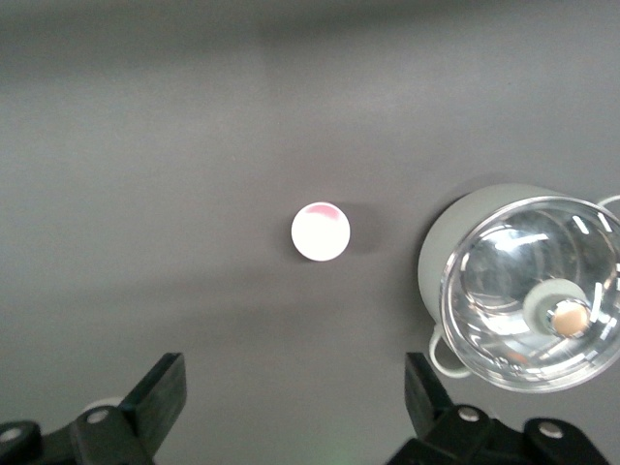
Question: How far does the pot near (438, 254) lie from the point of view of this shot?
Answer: It's about 19 inches away.

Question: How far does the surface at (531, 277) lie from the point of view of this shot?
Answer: It's about 21 inches away.

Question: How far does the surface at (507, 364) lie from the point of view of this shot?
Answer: It's about 18 inches away.

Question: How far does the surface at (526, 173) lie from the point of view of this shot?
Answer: It's about 21 inches away.

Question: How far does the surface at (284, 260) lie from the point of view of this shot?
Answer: It's about 23 inches away.

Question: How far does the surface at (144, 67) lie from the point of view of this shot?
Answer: It's about 21 inches away.

